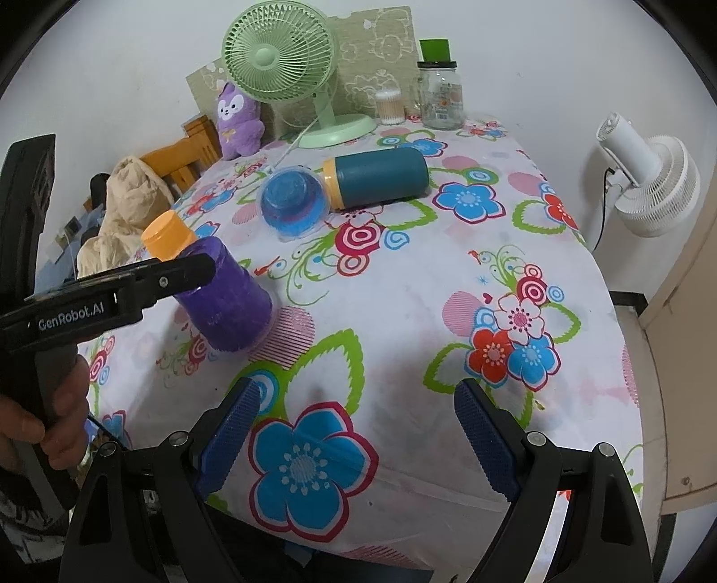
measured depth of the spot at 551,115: 16 inches.
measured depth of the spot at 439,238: 9 inches.
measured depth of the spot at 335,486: 5 inches.
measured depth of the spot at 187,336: 9 inches.
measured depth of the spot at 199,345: 9 inches.
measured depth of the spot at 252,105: 19 inches.
